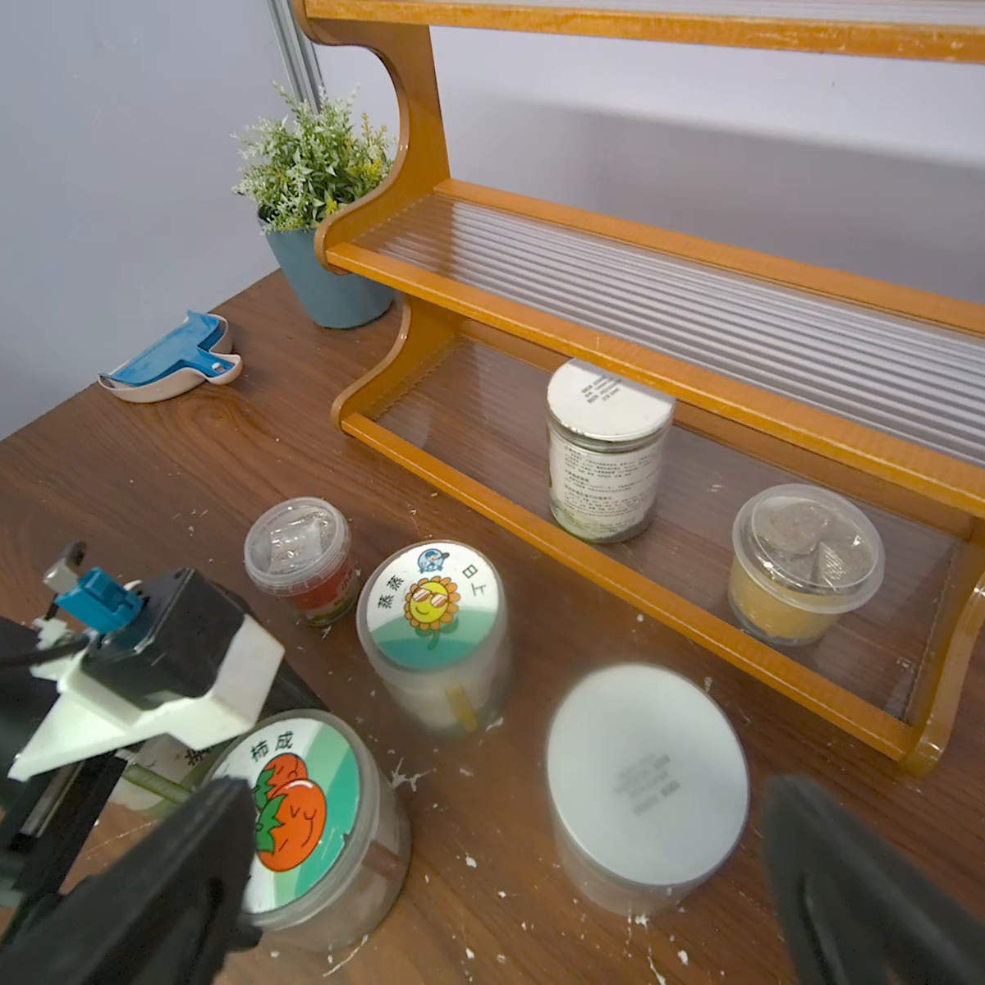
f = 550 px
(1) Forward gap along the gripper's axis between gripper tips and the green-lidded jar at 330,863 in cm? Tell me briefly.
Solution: 8 centimeters.
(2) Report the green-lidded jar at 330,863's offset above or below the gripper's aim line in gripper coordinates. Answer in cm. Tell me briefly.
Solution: It's 15 centimeters down.
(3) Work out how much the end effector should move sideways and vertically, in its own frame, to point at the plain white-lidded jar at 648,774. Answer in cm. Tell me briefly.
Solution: You'd move 7 centimeters to the right and 12 centimeters down.
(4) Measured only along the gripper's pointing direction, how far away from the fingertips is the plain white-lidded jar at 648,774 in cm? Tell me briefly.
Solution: The plain white-lidded jar at 648,774 is 10 centimeters ahead.
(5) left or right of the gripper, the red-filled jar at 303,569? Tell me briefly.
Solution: I'd say left.
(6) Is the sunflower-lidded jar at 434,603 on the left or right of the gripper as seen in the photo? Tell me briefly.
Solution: It's left for the sunflower-lidded jar at 434,603.
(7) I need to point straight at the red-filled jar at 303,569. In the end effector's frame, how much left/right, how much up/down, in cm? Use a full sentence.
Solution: Move the gripper 12 centimeters to the left and 12 centimeters down.
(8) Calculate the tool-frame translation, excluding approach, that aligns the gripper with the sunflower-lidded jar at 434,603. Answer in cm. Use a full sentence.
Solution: It's 3 centimeters to the left and 11 centimeters down in the gripper's frame.
